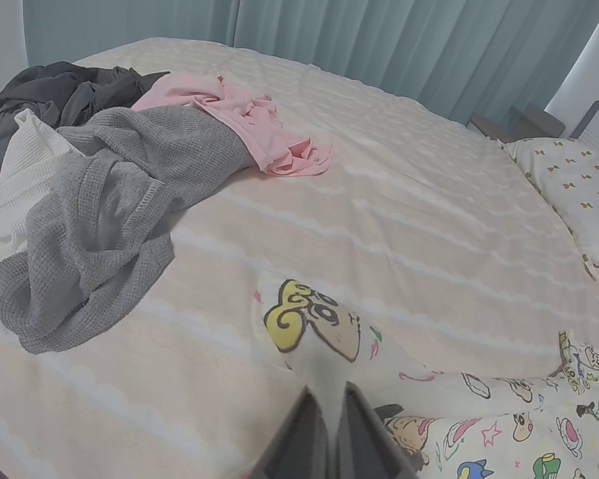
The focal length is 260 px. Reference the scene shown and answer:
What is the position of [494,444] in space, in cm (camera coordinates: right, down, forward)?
(15.8, 17.1, 13.8)

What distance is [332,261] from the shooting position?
10.16 inches

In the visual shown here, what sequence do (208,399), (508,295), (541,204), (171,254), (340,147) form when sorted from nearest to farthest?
(208,399), (171,254), (508,295), (340,147), (541,204)

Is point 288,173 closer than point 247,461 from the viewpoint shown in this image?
No

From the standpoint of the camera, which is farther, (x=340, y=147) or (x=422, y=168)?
(x=422, y=168)

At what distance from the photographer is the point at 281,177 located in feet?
1.138

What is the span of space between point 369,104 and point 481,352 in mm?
715

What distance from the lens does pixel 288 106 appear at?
0.525 m

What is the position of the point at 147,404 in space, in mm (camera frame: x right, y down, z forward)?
(-107, 110, 144)

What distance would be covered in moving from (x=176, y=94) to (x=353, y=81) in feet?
2.609

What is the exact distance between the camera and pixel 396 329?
0.214 m

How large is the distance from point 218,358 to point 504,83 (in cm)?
168.5

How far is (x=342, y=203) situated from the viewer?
0.330 meters

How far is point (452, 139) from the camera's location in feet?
2.288

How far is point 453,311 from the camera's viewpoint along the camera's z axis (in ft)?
0.804

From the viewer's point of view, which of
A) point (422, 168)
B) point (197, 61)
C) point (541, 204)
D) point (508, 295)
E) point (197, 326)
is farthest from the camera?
point (197, 61)

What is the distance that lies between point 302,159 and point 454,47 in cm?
122.9

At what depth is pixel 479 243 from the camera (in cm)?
34.3

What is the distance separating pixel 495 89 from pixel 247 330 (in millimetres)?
1633

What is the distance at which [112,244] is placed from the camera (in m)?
0.198

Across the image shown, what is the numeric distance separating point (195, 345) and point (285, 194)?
20.5 centimetres

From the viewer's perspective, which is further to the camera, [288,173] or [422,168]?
[422,168]

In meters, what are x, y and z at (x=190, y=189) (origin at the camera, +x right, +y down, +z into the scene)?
(-0.120, -0.055, 0.273)
